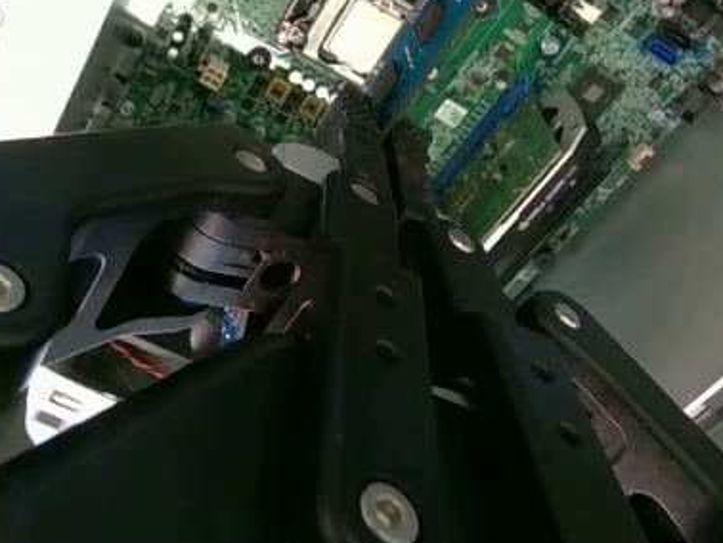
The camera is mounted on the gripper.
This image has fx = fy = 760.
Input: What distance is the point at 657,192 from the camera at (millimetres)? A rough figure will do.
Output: about 377 mm
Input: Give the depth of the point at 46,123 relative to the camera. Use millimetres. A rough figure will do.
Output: about 214 mm
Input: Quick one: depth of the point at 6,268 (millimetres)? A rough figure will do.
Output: about 74 mm
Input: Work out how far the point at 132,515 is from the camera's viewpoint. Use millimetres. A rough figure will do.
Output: about 61 mm
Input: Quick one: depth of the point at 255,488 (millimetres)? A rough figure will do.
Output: about 69 mm
